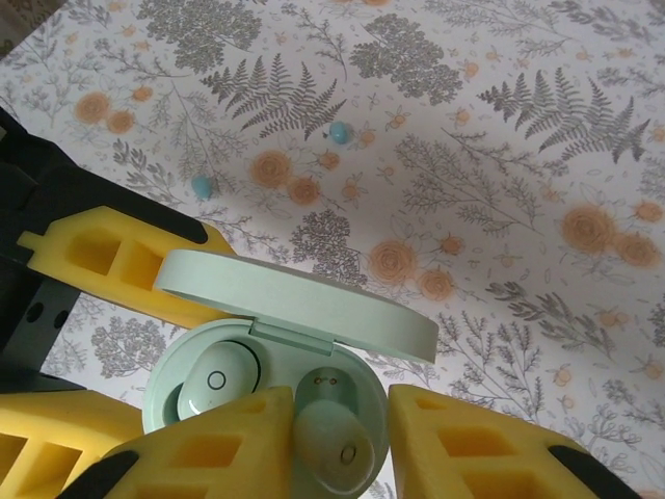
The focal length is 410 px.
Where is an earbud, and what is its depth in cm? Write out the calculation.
Pixel: (224, 374)
Edges: (182, 388), (256, 359)
Span in the image = √((256 - 182)² + (388 - 359)²) = 79 px
Physical span ≈ 1.7 cm
Distance = focal length · physical span / span in the image = 410 · 1.7 / 79 = 8.8 cm
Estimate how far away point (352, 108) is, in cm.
40.8
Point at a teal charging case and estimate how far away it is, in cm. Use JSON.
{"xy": [303, 316], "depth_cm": 6.7}
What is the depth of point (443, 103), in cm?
40.1
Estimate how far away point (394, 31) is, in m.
0.43
